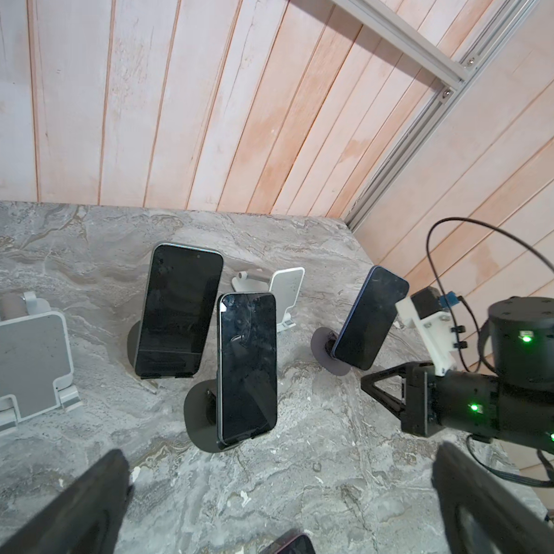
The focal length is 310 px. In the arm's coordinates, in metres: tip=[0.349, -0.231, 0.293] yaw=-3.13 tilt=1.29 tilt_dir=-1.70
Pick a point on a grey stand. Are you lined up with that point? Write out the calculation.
Grey stand: at (20, 356)
Spot straight below the gripper: below the picture
Offset right in the picture ≈ -0.149 m
Offset up in the picture ≈ 0.127 m
Picture right, in the arm's axes = (cos(yaw), sin(yaw)) = (cos(-3.13), sin(-3.13)) = (-1.000, -0.012)
Picture up, in the arm's axes = (-sin(yaw), cos(yaw)) = (0.012, -1.000)
Move = offset right × picture right + offset up × picture up = -0.149 × (-1.000, -0.012) + 0.127 × (0.012, -1.000) = (0.151, -0.125) m
New position = tip + move = (0.349, -0.231) + (0.151, -0.125) = (0.500, -0.356) m
Length of the move = √(0.151² + (-0.125)²) = 0.196 m
Lined up (within 0.02 m)? 0.196 ≥ 0.02, so no
